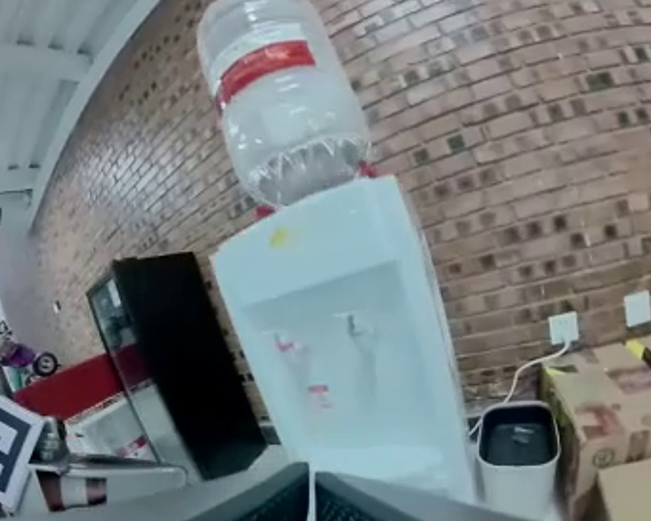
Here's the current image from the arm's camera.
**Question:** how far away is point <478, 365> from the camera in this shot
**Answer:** 81.7cm

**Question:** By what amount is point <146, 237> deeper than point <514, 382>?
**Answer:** 67.2cm

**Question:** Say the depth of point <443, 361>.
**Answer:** 32.0cm

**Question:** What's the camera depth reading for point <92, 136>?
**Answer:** 158.6cm

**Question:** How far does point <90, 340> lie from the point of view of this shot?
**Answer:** 206.0cm

